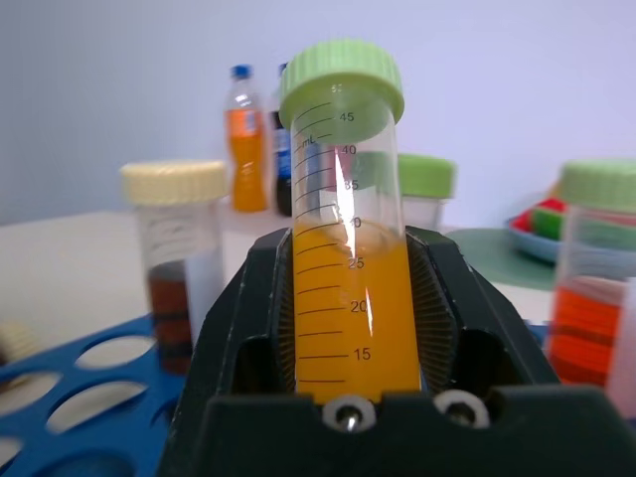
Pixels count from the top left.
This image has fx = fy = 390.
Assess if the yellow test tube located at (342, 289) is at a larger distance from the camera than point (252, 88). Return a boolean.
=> false
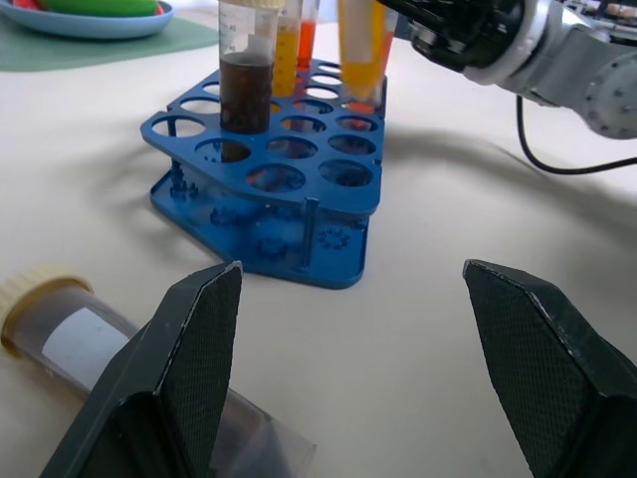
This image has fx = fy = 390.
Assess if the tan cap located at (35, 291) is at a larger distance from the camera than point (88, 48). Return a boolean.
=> false
